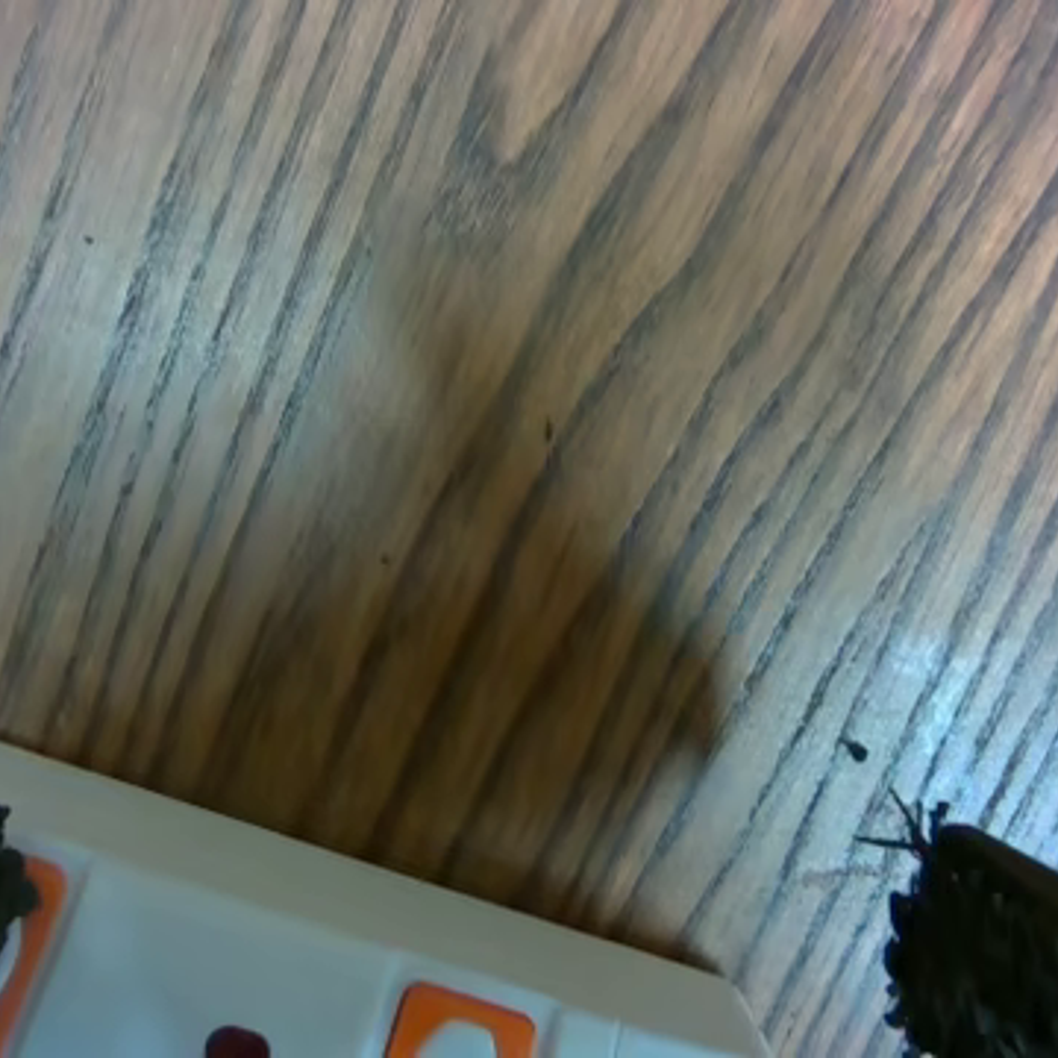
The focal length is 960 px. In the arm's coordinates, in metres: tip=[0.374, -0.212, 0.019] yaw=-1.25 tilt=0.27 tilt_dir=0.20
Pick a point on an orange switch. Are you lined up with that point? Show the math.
Orange switch: at (439, 1009)
Going straight down, the gripper lands at: (452, 766)
Offset right in the image ≈ -0.001 m
Offset up in the image ≈ -0.020 m
Image right, in the arm's axes = (cos(yaw), sin(yaw)) = (cos(-1.25), sin(-1.25)) = (0.315, -0.949)
Image up, in the arm's axes = (-sin(yaw), cos(yaw)) = (0.949, 0.315)
Move = offset right * image right + offset up * image up = -0.001 * (0.315, -0.949) + (-0.020) * (0.949, 0.315) = (-0.019, -0.005) m
Goal = tip + move = (0.374, -0.212) + (-0.019, -0.005) = (0.355, -0.217) m
Distance to move = sqrt((-0.019)^2 + (-0.005)^2) = 0.01965 m
Lined up (within 0.02 m)? 0.01965 < 0.02, so yes
